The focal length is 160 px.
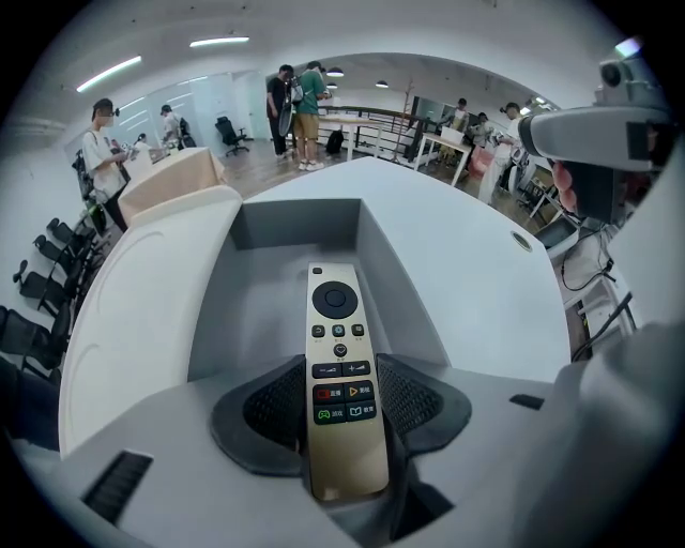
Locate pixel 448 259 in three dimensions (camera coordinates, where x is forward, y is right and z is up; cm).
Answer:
(19.0, 13.9, 2.2)

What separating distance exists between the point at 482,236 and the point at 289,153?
399.8cm

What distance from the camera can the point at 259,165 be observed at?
2.50 m

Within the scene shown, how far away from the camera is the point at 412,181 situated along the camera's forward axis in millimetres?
347

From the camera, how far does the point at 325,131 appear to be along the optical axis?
3073 mm

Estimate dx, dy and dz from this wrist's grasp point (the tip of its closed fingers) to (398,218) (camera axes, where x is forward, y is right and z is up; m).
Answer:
(0.128, 0.079, 0.144)

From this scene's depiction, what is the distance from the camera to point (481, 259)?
7.75 inches

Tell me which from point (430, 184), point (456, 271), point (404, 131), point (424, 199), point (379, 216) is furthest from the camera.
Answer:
point (404, 131)

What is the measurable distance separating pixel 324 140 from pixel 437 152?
295.7 centimetres

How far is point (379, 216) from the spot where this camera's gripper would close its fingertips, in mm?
199

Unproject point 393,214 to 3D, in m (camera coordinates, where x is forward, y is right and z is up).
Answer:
(0.244, 0.081, 0.100)

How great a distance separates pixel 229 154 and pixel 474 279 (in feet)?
18.54

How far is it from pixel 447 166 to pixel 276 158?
409.9 cm

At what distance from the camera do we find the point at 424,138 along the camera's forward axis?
76.52 inches

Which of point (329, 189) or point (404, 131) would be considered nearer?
point (329, 189)

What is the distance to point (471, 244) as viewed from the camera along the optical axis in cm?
21.6

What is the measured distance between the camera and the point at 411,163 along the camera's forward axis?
2.63 m

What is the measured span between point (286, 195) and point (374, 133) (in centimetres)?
377.4

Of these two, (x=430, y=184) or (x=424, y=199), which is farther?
(x=430, y=184)

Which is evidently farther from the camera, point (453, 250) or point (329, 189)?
point (329, 189)

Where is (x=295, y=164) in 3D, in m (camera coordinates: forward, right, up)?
(2.478, -0.833, 1.999)

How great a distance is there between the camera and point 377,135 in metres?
2.64

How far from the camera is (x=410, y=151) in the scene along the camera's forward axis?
249.4cm

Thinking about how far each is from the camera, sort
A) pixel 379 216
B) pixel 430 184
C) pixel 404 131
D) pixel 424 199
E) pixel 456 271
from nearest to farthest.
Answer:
pixel 456 271
pixel 379 216
pixel 424 199
pixel 430 184
pixel 404 131

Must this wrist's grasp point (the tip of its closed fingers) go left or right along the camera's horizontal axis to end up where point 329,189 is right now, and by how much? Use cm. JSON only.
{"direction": "left", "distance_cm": 3.4}

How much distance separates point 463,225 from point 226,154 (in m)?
5.62
